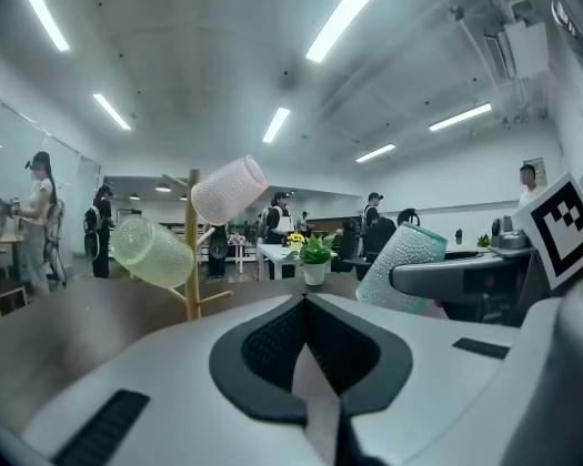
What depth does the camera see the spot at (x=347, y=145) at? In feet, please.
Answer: 14.0 ft
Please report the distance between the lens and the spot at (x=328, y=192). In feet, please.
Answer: 17.5 ft
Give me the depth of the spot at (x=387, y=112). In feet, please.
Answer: 8.8 ft
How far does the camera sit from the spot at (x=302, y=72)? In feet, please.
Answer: 6.8 ft
